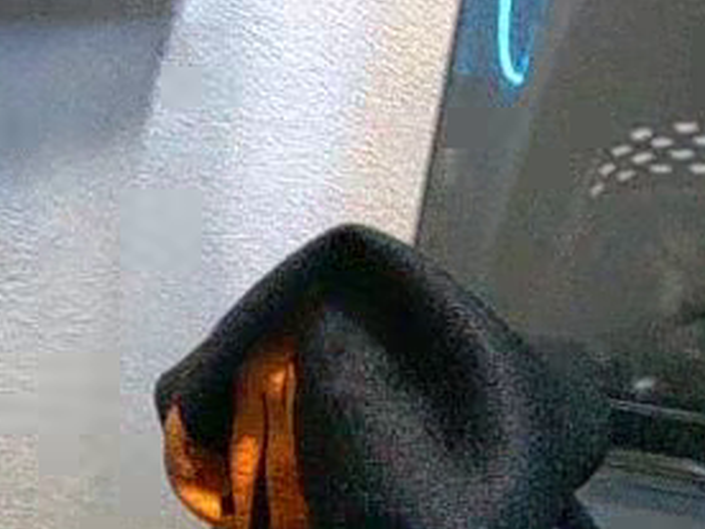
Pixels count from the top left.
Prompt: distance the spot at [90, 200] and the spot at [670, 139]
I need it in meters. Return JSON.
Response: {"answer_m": 0.302}

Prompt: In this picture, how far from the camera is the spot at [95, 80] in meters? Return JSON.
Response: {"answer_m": 0.560}

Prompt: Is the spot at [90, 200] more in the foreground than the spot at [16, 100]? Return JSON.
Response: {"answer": false}

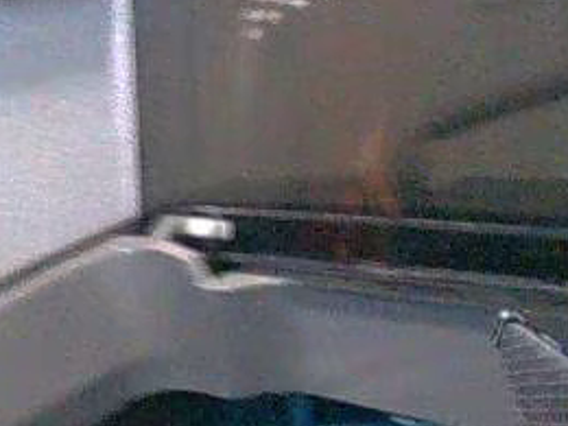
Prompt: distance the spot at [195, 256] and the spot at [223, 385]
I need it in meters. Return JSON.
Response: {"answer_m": 0.077}

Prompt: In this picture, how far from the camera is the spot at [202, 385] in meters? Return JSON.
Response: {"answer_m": 0.499}

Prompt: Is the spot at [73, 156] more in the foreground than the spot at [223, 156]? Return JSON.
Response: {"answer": false}

